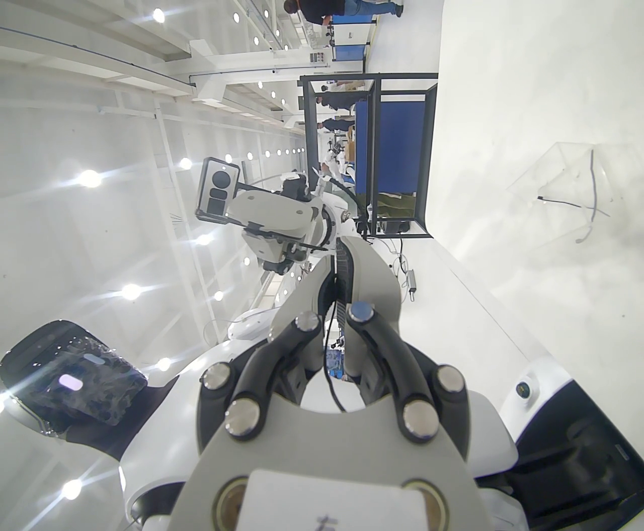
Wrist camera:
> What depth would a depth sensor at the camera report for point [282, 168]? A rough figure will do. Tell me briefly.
About 6708 millimetres.
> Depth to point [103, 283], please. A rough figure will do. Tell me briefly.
Point [103, 283] sits about 3223 millimetres away.
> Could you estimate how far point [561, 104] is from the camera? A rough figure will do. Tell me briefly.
Its depth is about 267 millimetres.
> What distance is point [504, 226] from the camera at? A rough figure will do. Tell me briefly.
Estimated at 380 millimetres.
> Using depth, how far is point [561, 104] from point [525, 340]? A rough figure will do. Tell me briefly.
Just about 1297 millimetres.
